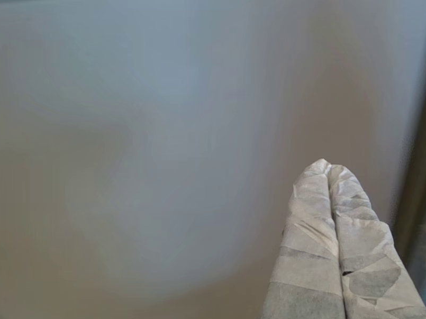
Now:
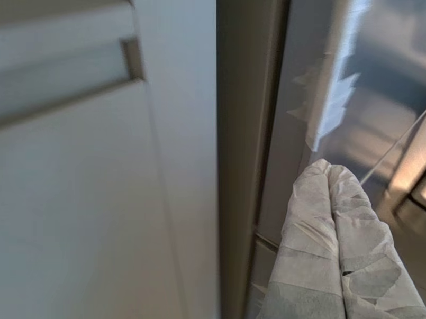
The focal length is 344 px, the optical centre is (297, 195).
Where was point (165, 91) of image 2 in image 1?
out of view
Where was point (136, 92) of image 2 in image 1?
out of view
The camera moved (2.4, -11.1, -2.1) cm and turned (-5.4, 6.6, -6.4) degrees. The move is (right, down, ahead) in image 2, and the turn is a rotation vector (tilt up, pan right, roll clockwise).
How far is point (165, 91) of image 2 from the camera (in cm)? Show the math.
Same point in image 1: out of view, so can't triangulate
Depth ≈ 25.3 cm
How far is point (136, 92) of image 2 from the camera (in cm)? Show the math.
Same point in image 1: out of view, so can't triangulate
Depth ≈ 23.5 cm
